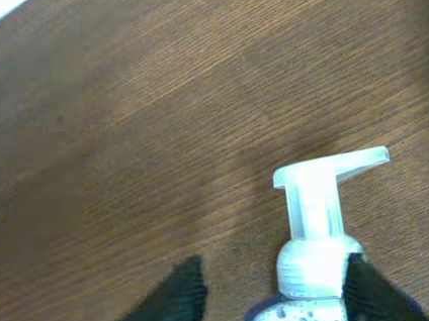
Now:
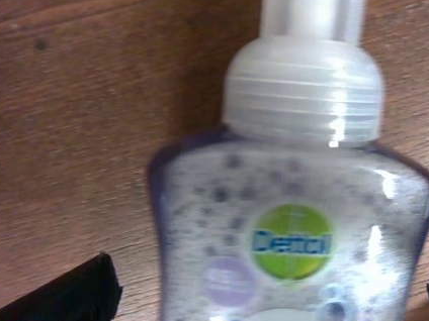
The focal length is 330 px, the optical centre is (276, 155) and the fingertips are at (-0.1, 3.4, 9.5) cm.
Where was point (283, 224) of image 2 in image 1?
out of view
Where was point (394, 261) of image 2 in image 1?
out of view
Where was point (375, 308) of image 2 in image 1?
out of view
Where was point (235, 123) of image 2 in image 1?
[282, 291]
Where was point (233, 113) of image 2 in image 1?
[281, 286]
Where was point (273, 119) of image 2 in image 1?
[299, 287]
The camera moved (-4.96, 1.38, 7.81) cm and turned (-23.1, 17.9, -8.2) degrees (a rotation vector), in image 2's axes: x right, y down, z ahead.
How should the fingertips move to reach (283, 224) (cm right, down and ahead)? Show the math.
In image 1: out of view, so can't triangulate
Estimated depth ~ 8.7 cm
Right of the camera = (x - centre x) * depth / focal length = (283 - 276) * 8.7 / 330 = 0.2 cm
Down from the camera = (y - centre y) * depth / focal length = (224 - 155) * 8.7 / 330 = 1.8 cm
From the fingertips = (right, down, depth) - fingertips = (0.2, 1.8, 8.7) - (-0.1, 3.4, 9.5) = (0.3, -1.6, -0.8) cm
Between the fingers? maybe
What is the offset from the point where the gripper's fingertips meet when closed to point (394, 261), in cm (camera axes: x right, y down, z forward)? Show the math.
In image 1: out of view, so can't triangulate
Estimated depth ~ 9.2 cm
Right of the camera = (x - centre x) * depth / focal length = (394 - 276) * 9.2 / 330 = 3.3 cm
Down from the camera = (y - centre y) * depth / focal length = (261 - 155) * 9.2 / 330 = 3.0 cm
From the fingertips = (right, down, depth) - fingertips = (3.3, 3.0, 9.2) - (-0.1, 3.4, 9.5) = (3.4, -0.4, -0.3) cm
Between the fingers? maybe
